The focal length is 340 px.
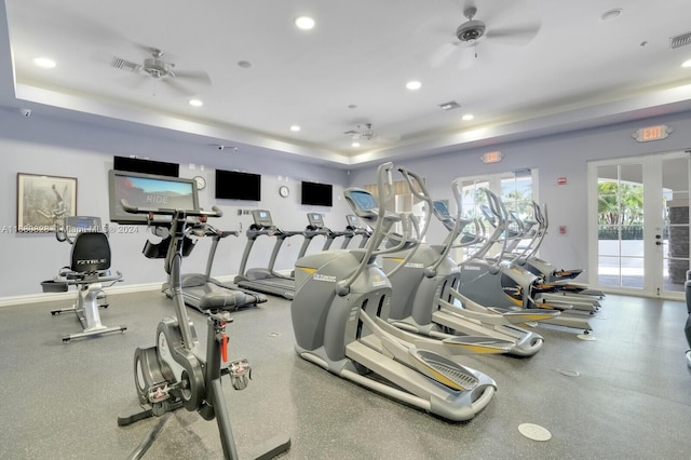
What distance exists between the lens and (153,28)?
378 cm

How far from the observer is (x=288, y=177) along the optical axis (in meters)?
9.13

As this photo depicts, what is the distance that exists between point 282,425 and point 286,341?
1.58 meters

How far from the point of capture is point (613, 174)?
629 cm

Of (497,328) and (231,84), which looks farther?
(231,84)

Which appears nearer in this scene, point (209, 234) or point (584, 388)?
point (209, 234)

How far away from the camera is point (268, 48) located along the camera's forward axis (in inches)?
166

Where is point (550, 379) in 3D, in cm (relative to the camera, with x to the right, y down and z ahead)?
(162, 118, 272)

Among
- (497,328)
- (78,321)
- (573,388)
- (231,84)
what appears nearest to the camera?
(573,388)

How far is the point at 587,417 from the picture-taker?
217 cm

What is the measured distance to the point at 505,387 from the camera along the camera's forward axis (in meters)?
2.58

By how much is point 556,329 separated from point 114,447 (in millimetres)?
4349

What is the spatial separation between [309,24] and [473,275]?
376 centimetres

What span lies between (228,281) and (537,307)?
19.6 feet

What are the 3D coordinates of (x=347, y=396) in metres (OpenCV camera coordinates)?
(0.01, 1.18, 2.43)

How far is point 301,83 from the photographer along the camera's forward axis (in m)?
5.25

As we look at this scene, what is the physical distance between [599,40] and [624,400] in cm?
398

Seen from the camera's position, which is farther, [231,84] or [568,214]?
[568,214]

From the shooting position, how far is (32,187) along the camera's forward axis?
5.54 meters

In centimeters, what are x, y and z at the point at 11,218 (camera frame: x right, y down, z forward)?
(-524, -18, 538)

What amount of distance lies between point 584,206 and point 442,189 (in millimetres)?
2960

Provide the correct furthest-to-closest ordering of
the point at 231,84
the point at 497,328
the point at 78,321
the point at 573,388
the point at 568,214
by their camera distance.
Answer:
the point at 568,214 → the point at 231,84 → the point at 78,321 → the point at 497,328 → the point at 573,388

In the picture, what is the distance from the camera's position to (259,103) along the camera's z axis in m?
6.04
